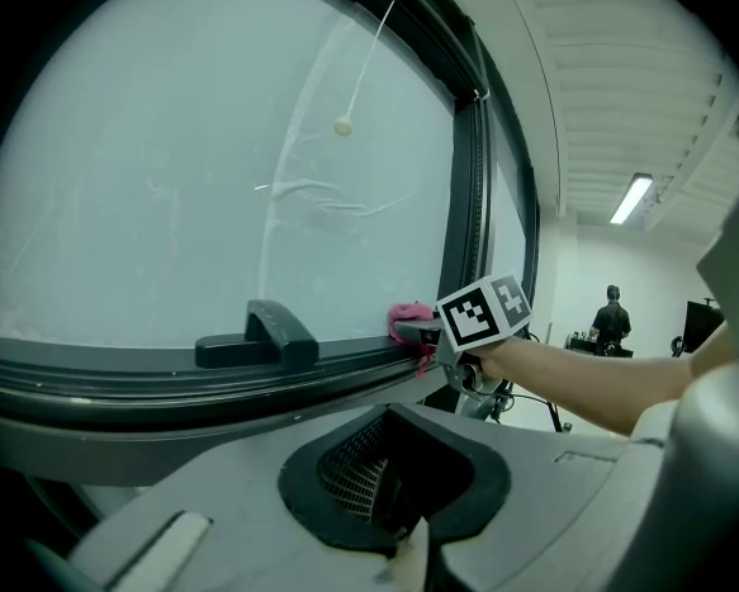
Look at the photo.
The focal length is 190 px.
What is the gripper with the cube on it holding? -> It appears to be holding a bunched-up pink cloth against the window frame.
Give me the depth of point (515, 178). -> around 1042 millimetres
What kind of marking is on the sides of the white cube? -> Black-and-white square marker patterns
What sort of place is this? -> It is an indoor room with white walls, a white ceiling and a large dark-framed window or glass panel.
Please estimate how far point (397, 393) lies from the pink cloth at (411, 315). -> around 126 millimetres
